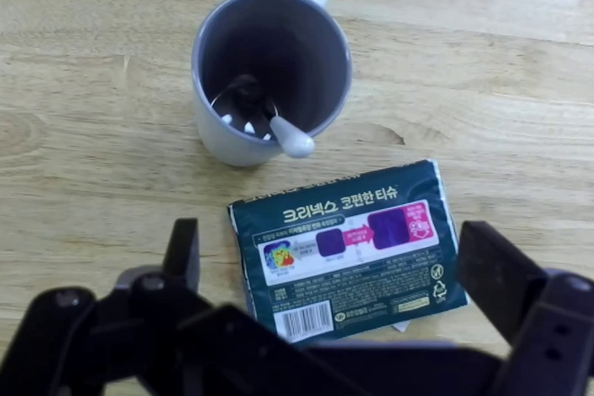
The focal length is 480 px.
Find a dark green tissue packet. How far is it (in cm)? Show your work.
Location: (343, 258)
Edge pixels: (332, 181), (364, 330)
Apparent size = √((364 - 332)² + (330 - 181)²) = 152 px
Real size ≈ 10.8 cm
Distance = focal length × real size / apparent size = 480 × 10.8 / 152 = 34.1 cm
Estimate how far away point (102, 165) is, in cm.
35.6
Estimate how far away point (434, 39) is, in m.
0.399
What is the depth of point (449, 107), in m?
0.394
